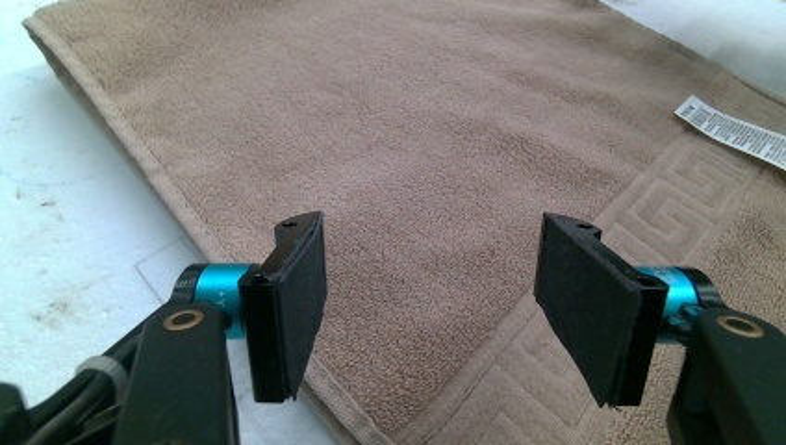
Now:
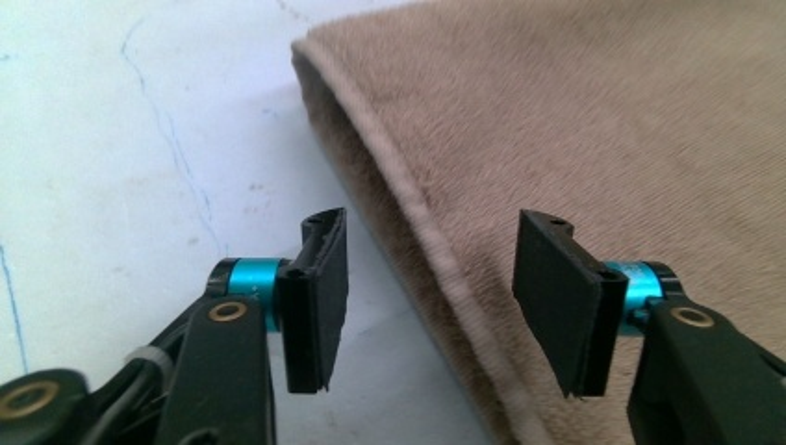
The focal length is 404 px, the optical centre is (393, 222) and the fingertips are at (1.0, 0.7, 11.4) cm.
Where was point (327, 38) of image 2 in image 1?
[50, 19]
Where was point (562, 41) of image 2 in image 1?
[238, 5]
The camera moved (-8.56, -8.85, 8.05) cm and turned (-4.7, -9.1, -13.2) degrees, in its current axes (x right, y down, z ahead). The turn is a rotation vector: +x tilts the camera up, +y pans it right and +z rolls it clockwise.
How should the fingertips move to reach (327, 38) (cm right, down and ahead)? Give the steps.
In image 1: (50, 19)
Lens distortion: small
With the camera's turn undone = (50, 19) rotated by (4.7, 9.1, 13.2) degrees = (187, -63)
Shift in x = 187 − 327 = -140 px
Pixels from centre = 187 − 393 = -206 px
Depth = (focal length × move right − pixels from centre × move ahead) ÷ shift = (404 × (-8.56) − (-206) × 8.05) ÷ (-140) = (-3458.24 − (-1658.3)) ÷ (-140) = -1799.94 ÷ (-140) = 12.9 cm
Right of the camera = (x − centre x) × depth ÷ focal length = (327 − 393) × 12.9 ÷ 404 = -2.1 cm
Down from the camera = (y − centre y) × depth ÷ focal length = (38 − 222) × 12.9 ÷ 404 = -5.9 cm
From the fingertips = (right, down, depth) − fingertips = (-2.1, -5.9, 12.9) − (1.0, 0.7, 11.4) = (-3.1, -6.6, 1.5) cm
Would the fingertips close on that exact spot? no
